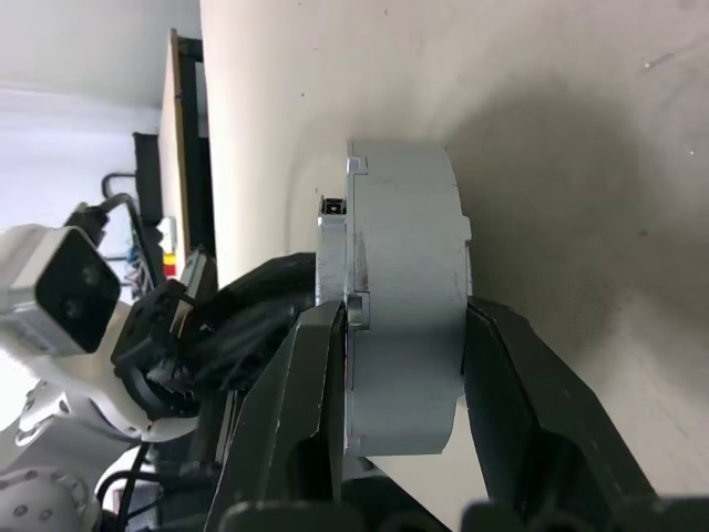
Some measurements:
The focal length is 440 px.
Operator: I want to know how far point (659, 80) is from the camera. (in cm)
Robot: 8.5 centimeters
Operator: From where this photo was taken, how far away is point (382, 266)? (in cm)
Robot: 8.8 centimeters
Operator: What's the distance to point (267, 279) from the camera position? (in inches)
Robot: 6.5 inches
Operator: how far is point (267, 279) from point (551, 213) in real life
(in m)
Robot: 0.101 meters
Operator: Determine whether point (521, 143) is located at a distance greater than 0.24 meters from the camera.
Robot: No
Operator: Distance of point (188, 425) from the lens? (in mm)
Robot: 205 millimeters
